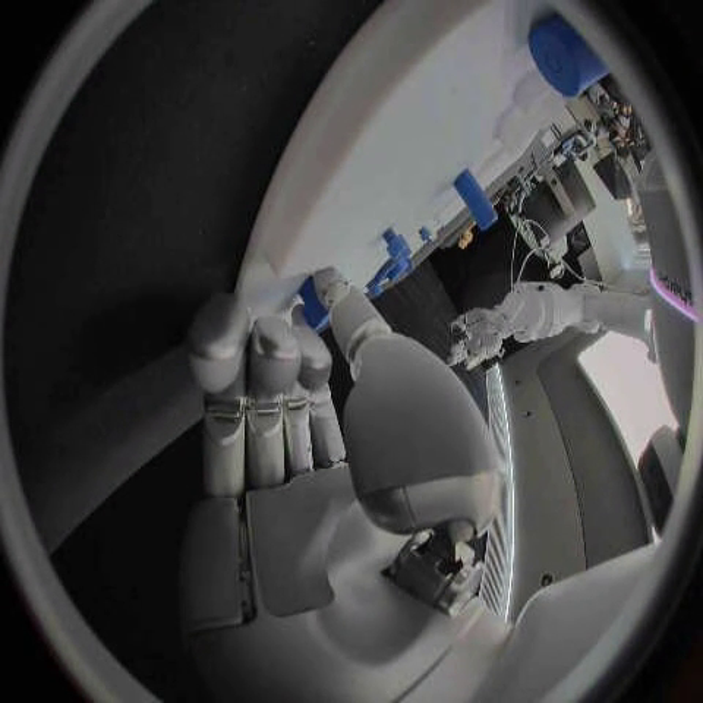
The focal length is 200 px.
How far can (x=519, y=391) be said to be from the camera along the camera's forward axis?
1980 millimetres

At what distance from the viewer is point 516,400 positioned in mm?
1924

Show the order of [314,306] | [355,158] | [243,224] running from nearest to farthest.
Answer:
[355,158] → [243,224] → [314,306]

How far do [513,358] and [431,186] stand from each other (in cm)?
361.3

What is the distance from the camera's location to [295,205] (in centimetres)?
6.0

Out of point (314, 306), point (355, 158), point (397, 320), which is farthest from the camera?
point (397, 320)

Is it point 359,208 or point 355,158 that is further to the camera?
point 359,208

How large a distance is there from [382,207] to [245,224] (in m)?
0.068

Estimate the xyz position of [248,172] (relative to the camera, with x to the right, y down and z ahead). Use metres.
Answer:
(-0.033, -0.048, 0.052)

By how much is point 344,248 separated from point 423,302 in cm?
189.0

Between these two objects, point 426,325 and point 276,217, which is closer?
point 276,217

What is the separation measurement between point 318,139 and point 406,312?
1496 mm

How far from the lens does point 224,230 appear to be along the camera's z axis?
0.212ft

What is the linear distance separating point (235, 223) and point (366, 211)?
59 mm

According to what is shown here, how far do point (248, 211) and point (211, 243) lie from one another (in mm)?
18

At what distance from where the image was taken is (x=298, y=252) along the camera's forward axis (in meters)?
0.076

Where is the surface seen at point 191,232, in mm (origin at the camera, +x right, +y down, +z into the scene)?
(-54, -34, 52)

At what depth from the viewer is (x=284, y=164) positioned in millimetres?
53

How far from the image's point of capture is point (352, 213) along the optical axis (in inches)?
3.06

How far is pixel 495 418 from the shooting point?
6.354 feet

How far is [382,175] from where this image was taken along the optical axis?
64mm

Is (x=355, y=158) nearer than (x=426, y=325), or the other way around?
(x=355, y=158)

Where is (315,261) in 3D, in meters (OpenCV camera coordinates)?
(-0.015, -0.037, 0.097)
